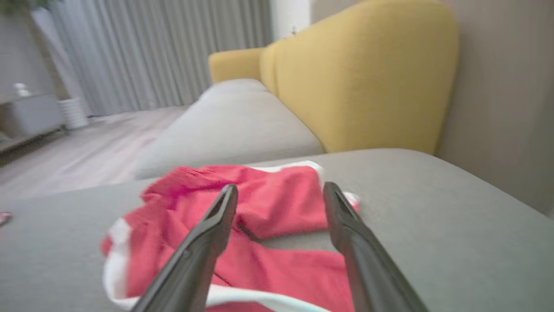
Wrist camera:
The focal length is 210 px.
Figure out the depth difference between the point at 344,173 and the closer point at 267,244
Roughly is fine. Use a full sentence.
Subtracting the depth of the point at 267,244 from that of the point at 344,173 gives 128 mm.
How much distance separates the camera from the point at 204,89? Roughly is fine. Use a full sentence.
The range from the camera to the point at 204,89 is 3445 mm.
What is the distance between the camera and the point at 73,229? Roughly is fine. Use a full sentence.
The estimated depth of the point at 73,229 from the camera is 282 mm.
How far back from the lens is the point at 208,11? Roughly is fine. Use a full sentence.
The point at 208,11 has a depth from the camera of 2990 mm.
What's the camera depth reading for the point at 447,102? Roughly is fine. Use a full sentence.
The point at 447,102 lies at roughly 559 mm from the camera.
How far does the point at 230,258 lie from the point of view of this shot? Roughly is fine. Use a full sentence.
The range from the camera to the point at 230,258 is 189 mm.
